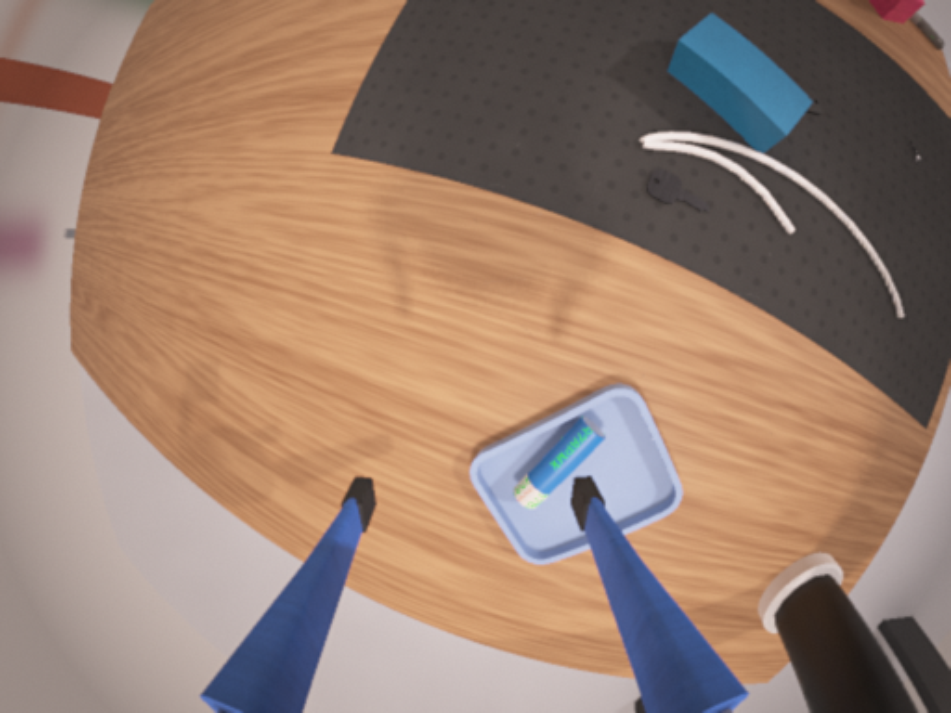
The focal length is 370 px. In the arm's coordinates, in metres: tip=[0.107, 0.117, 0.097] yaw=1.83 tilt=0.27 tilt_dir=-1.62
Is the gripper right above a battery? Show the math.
Battery: at (560, 463)
Going straight down, the gripper lands at: (518, 407)
Gap right in the picture ~ 0.031 m
Gap up in the picture ~ -0.029 m
Picture right, in the arm's axes = (cos(yaw), sin(yaw)) = (cos(1.83), sin(1.83)) = (-0.256, 0.967)
Picture up, in the arm's axes = (-sin(yaw), cos(yaw)) = (-0.967, -0.256)
Move = gap right * picture right + gap up * picture up = 0.031 * (-0.256, 0.967) + (-0.029) * (-0.967, -0.256) = (0.020, 0.037) m
New position = tip + move = (0.107, 0.117) + (0.020, 0.037) = (0.127, 0.154) m
Length of the move = sqrt(0.020**2 + 0.037**2) = 0.042 m
Lined up (within 0.02 m)? 0.042 >= 0.02, so no
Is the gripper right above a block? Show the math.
Block: at (738, 82)
Going straight down, the gripper lands at: (518, 407)
Gap right in the picture ~ 0.145 m
Gap up in the picture ~ 0.214 m
Picture right, in the arm's axes = (cos(yaw), sin(yaw)) = (cos(1.83), sin(1.83)) = (-0.256, 0.967)
Picture up, in the arm's axes = (-sin(yaw), cos(yaw)) = (-0.967, -0.256)
Move = gap right * picture right + gap up * picture up = 0.145 * (-0.256, 0.967) + 0.214 * (-0.967, -0.256) = (-0.244, 0.085) m
New position = tip + move = (0.107, 0.117) + (-0.244, 0.085) = (-0.137, 0.202) m
Length of the move = sqrt((-0.244)**2 + 0.085**2) = 0.258 m
Lined up (within 0.02 m)? 0.258 >= 0.02, so no
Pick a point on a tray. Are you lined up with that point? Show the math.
Tray: at (613, 468)
Going straight down, the gripper lands at: (518, 407)
Gap right in the picture ~ 0.069 m
Gap up in the picture ~ -0.040 m
Picture right, in the arm's axes = (cos(yaw), sin(yaw)) = (cos(1.83), sin(1.83)) = (-0.256, 0.967)
Picture up, in the arm's axes = (-sin(yaw), cos(yaw)) = (-0.967, -0.256)
Move = gap right * picture right + gap up * picture up = 0.069 * (-0.256, 0.967) + (-0.040) * (-0.967, -0.256) = (0.021, 0.077) m
New position = tip + move = (0.107, 0.117) + (0.021, 0.077) = (0.128, 0.194) m
Length of the move = sqrt(0.021**2 + 0.077**2) = 0.080 m
Lined up (within 0.02 m)? 0.080 >= 0.02, so no
